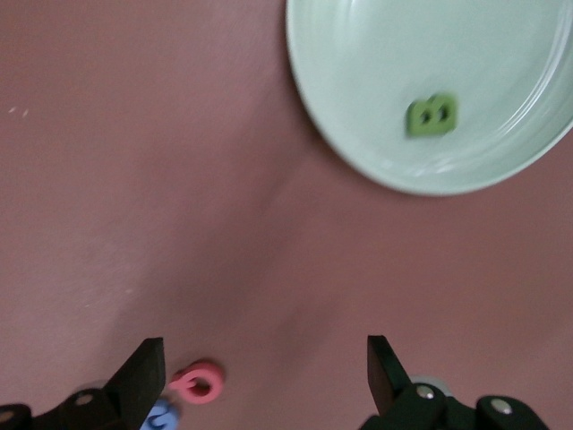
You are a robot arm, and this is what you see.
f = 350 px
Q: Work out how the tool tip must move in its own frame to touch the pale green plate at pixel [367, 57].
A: Right by 60 mm, up by 151 mm, forward by 66 mm
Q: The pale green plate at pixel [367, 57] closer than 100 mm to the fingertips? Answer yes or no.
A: No
